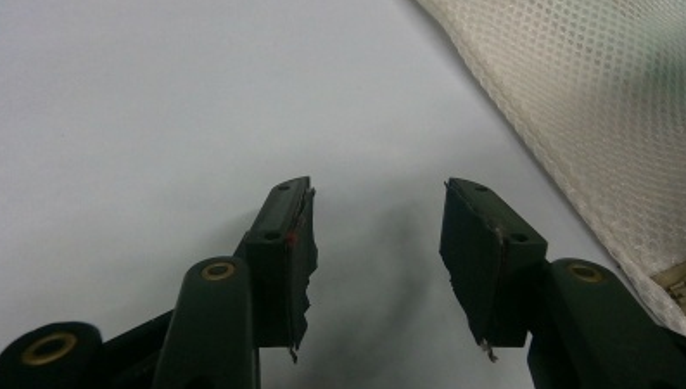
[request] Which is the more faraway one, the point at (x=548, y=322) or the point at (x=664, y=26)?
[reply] the point at (x=664, y=26)
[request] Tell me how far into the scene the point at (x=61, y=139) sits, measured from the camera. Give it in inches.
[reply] approx. 5.3 inches
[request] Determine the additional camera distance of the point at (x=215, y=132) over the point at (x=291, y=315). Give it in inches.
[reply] approx. 2.6 inches
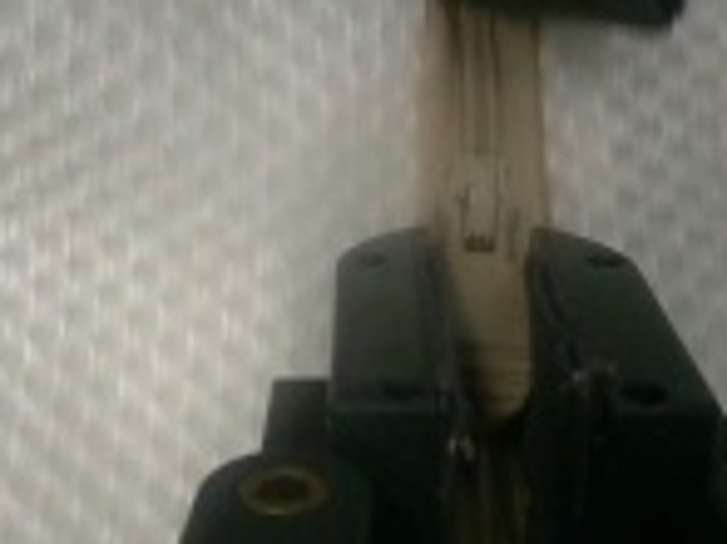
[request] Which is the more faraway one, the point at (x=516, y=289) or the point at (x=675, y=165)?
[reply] the point at (x=675, y=165)
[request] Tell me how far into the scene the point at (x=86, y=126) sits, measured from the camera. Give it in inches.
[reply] approx. 4.6 inches
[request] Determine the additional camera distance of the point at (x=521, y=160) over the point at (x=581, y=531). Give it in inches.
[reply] approx. 1.2 inches
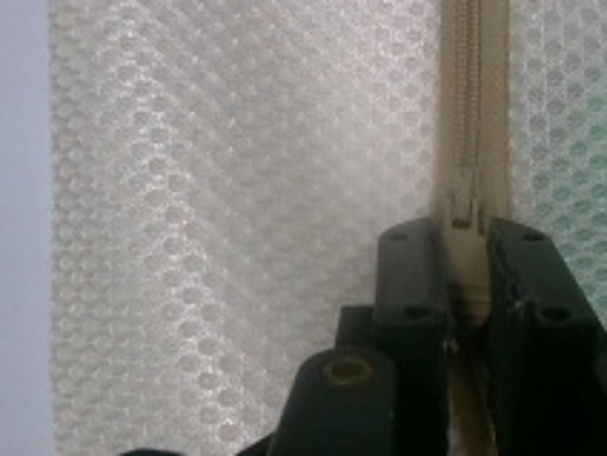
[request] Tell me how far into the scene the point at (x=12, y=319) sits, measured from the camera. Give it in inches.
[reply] approx. 5.1 inches
